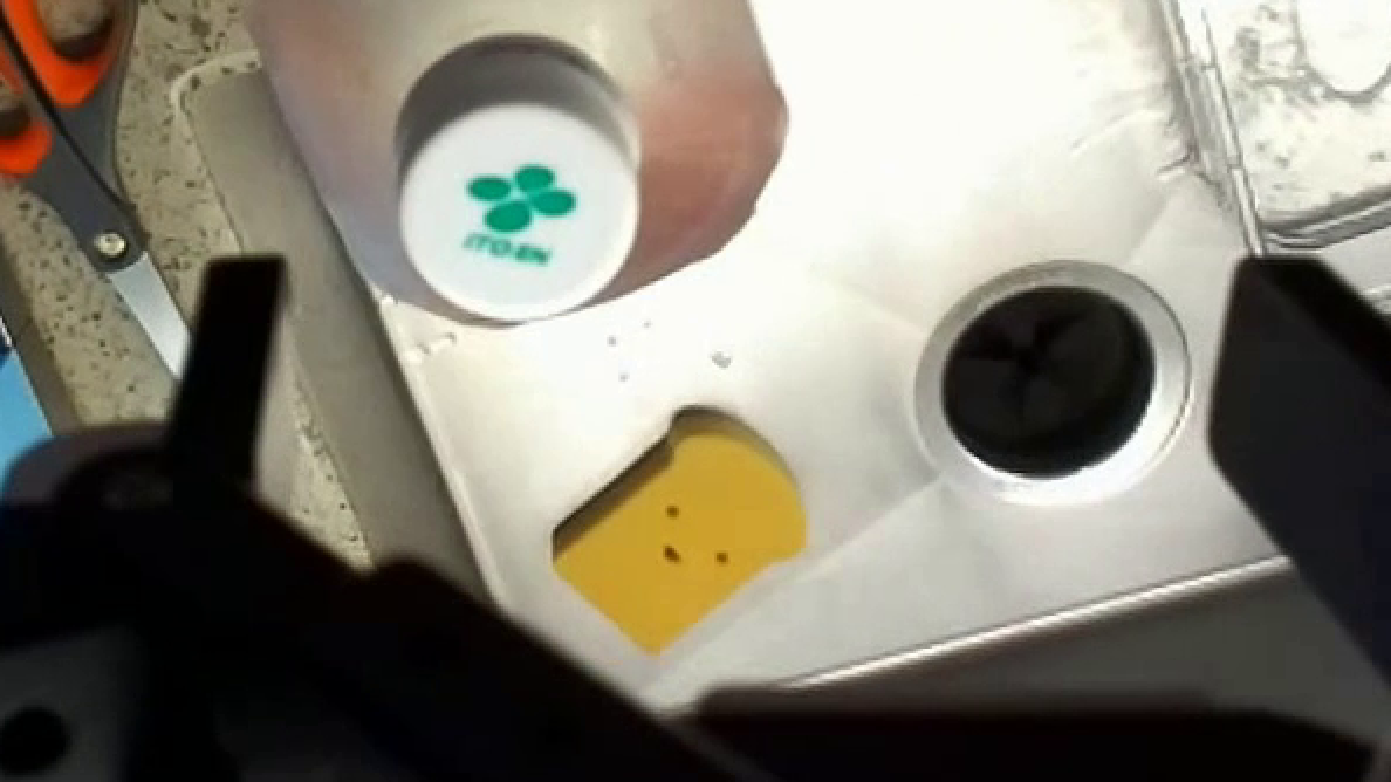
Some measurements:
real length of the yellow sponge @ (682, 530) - 10.3 centimeters.
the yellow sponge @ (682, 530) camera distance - 72.6 centimeters.
